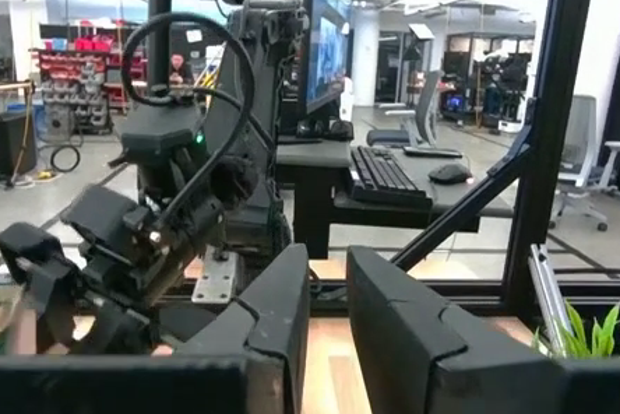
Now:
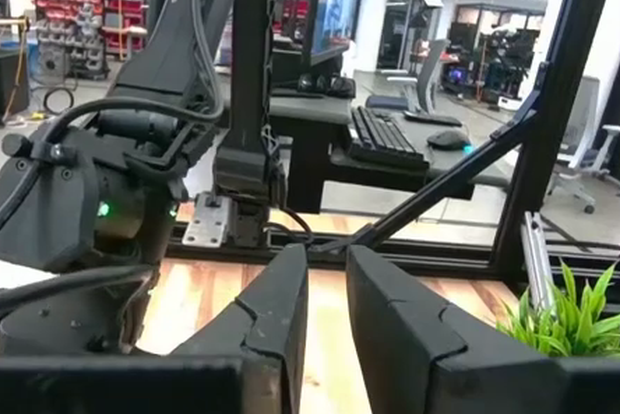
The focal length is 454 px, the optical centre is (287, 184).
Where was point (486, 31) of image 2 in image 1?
[479, 58]
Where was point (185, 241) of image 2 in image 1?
[194, 298]
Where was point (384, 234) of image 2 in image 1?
hidden
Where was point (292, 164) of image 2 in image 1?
[296, 210]
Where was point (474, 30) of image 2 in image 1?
[467, 57]
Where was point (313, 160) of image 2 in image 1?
[317, 204]
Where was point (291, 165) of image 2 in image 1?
[295, 211]
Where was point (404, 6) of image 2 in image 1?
[396, 40]
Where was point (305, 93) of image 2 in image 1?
[304, 138]
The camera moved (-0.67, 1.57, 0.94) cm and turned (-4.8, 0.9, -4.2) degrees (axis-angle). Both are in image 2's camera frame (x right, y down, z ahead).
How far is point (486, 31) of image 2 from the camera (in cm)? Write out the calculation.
Match in image 1: (479, 58)
Lens distortion: small
With the camera's turn undone = (479, 58) rotated by (4.8, -0.9, 4.2) degrees = (486, 32)
Shift in y = 32 − 31 = 1 px, too small to triangulate
Depth by eye ≈ 440.2 cm
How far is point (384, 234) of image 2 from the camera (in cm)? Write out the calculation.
Match in image 1: hidden, so can't triangulate
Depth by eye ≈ 58.3 cm
